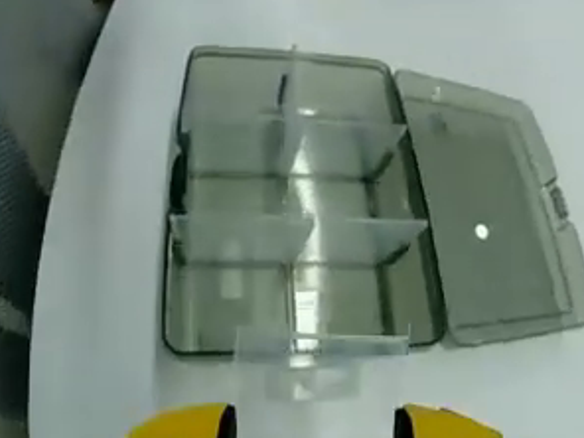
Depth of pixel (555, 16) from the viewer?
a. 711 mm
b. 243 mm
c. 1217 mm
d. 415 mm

d. 415 mm

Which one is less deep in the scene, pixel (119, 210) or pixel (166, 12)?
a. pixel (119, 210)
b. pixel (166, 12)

a. pixel (119, 210)

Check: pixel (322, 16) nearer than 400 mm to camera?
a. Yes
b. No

a. Yes

